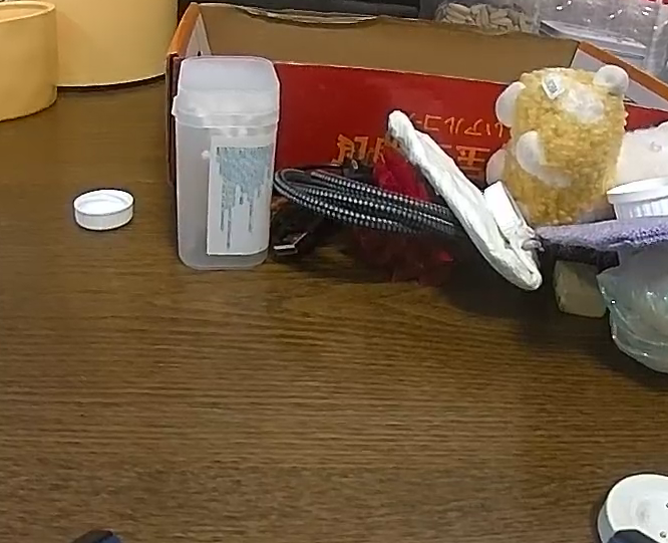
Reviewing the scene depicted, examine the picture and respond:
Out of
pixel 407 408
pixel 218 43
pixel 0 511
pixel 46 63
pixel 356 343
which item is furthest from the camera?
pixel 218 43

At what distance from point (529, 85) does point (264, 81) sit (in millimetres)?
121

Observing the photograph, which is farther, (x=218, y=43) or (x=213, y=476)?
(x=218, y=43)

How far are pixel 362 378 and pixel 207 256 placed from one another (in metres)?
0.10

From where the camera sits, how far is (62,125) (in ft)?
1.66

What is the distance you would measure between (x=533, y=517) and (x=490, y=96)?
0.800 ft

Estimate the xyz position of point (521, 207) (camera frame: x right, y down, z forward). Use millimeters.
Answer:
(89, -32, 351)

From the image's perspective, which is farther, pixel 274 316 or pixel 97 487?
pixel 274 316

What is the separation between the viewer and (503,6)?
713 millimetres

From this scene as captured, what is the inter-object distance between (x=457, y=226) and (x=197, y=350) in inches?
4.54

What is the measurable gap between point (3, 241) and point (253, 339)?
150mm

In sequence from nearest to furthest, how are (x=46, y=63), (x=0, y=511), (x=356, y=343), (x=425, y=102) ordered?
(x=0, y=511)
(x=356, y=343)
(x=425, y=102)
(x=46, y=63)

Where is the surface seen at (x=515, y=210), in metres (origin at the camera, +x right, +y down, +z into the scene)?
(0.083, -0.029, 0.340)

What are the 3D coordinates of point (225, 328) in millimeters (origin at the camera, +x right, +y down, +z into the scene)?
(-43, 22, 293)

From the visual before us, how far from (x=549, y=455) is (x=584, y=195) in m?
0.15

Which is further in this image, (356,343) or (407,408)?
(356,343)

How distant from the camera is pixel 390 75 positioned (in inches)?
14.91

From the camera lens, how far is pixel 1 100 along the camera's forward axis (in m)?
0.50

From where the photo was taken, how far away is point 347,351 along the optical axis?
0.941 ft

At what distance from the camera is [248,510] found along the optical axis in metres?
0.21

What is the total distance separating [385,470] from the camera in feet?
0.76

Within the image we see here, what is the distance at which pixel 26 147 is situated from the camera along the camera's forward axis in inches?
18.23

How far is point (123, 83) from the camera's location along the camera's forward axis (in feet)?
1.96
